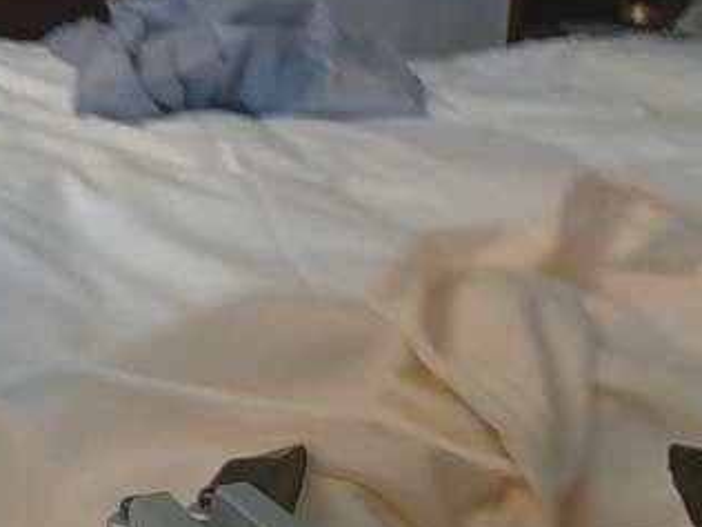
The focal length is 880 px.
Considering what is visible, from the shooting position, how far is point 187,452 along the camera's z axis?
0.904 ft

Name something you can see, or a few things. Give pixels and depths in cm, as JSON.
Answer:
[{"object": "cream cloth", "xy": [547, 307], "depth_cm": 28.8}]

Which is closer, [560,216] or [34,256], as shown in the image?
[560,216]

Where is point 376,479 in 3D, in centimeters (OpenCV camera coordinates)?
(0.7, 5.7, 23.2)

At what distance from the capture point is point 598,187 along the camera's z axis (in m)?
0.42

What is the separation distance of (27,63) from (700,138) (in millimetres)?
898

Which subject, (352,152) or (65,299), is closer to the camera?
(65,299)

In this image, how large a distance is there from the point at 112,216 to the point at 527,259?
0.31 m

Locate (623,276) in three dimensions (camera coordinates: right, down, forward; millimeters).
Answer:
(133, 7, 418)

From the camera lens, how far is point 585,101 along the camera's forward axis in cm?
117.4

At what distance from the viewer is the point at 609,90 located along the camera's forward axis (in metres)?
1.28

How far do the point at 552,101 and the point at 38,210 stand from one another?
2.494 ft

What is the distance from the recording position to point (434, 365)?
258 millimetres

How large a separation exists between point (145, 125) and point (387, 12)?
288.7 centimetres

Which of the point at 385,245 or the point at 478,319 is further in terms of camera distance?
the point at 385,245

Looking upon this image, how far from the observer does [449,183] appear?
70.4cm

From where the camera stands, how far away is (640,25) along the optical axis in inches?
98.15

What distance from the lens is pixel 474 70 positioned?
1.61 meters
